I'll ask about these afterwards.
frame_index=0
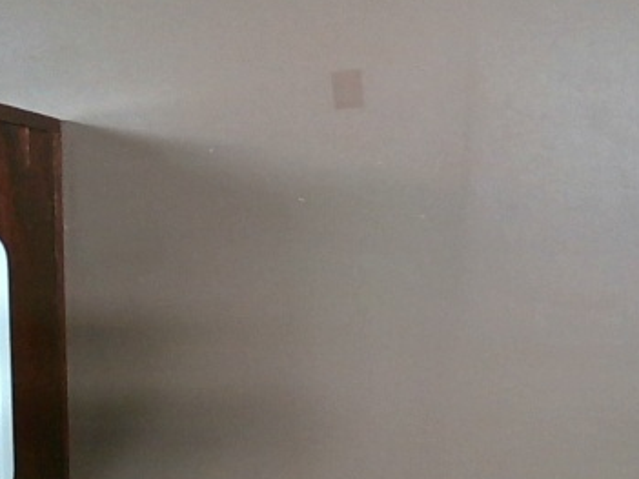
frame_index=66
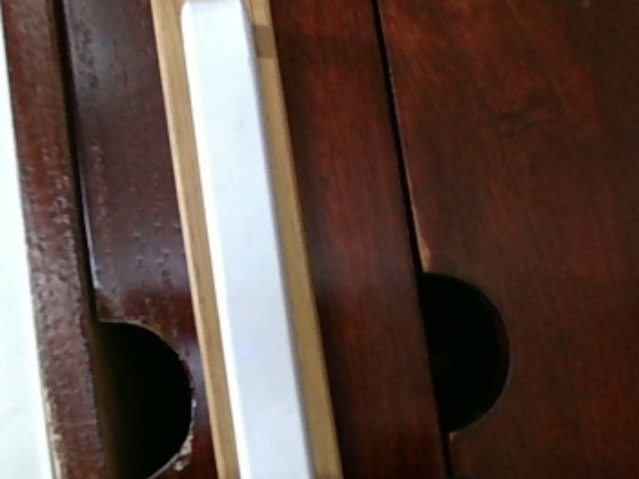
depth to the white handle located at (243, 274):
14.6 centimeters
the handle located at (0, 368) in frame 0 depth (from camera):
42.2 centimeters
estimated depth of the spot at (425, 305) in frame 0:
55.5 centimeters
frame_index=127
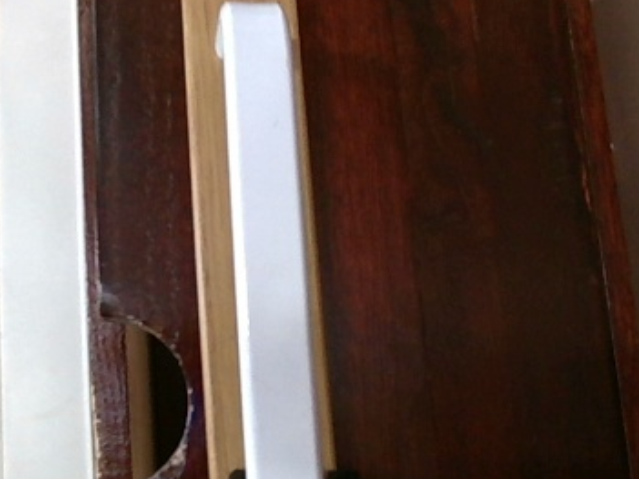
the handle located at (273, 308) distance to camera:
14.8 centimeters
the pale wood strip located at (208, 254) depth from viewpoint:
17.0 centimeters
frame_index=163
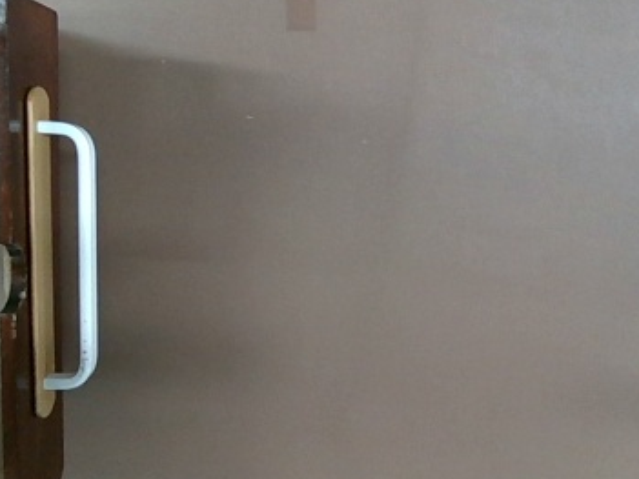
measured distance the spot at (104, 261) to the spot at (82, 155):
18.4 centimeters
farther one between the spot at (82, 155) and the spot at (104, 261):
the spot at (104, 261)
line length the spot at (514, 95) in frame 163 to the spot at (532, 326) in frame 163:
19.6 centimeters
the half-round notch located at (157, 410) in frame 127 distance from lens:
24.4 centimeters
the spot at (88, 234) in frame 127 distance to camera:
24.7 centimeters
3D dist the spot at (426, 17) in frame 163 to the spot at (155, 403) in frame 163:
39.8 centimeters
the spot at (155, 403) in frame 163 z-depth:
62.1 centimeters
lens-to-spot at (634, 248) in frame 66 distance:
18.7 centimeters
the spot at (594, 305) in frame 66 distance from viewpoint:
18.4 centimeters
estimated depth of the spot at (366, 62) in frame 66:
18.6 centimeters
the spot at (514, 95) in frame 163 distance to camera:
57.0 centimeters
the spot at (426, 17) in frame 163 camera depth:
56.1 centimeters
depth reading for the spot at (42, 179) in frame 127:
25.1 centimeters
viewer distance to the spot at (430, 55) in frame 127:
28.0 centimeters
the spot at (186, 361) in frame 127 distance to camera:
17.5 centimeters
